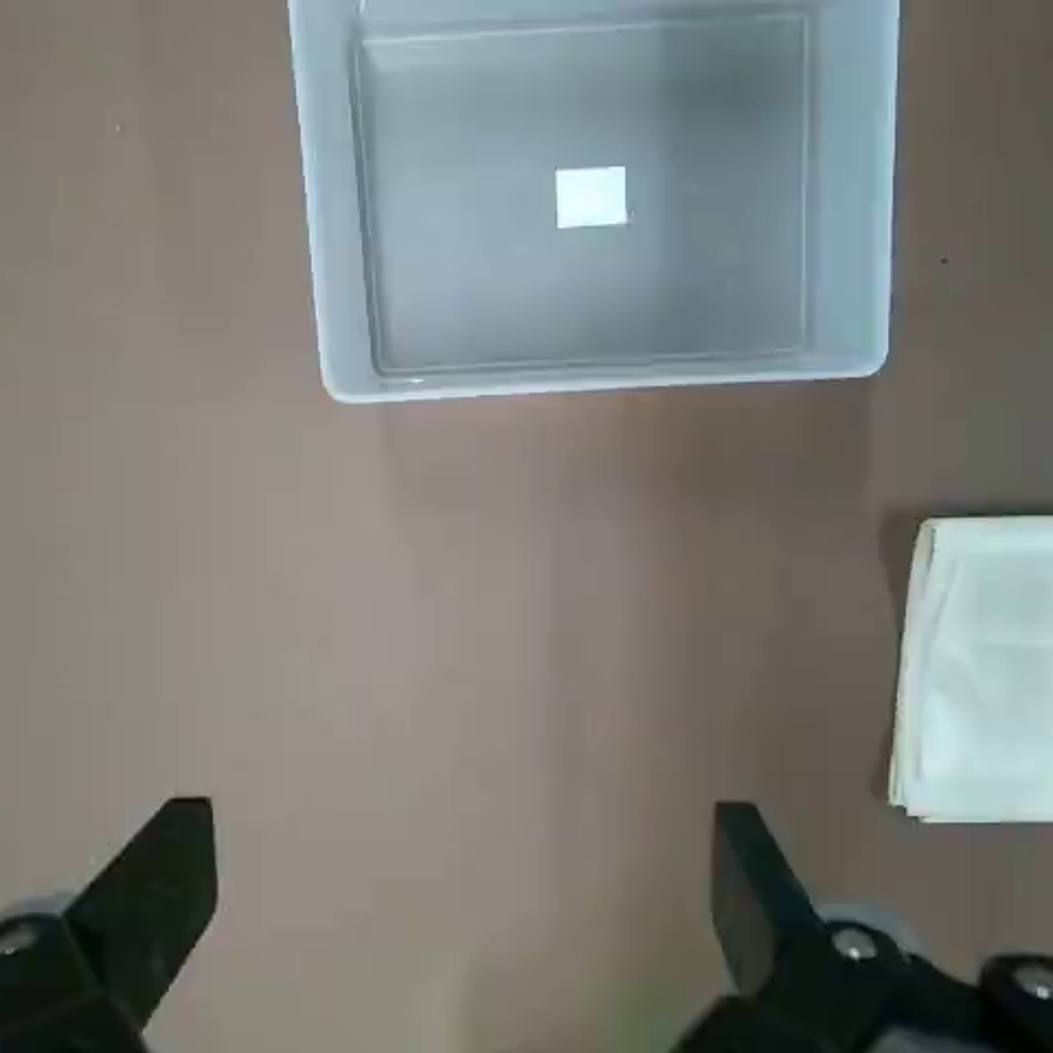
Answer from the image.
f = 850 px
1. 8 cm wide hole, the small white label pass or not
Yes.
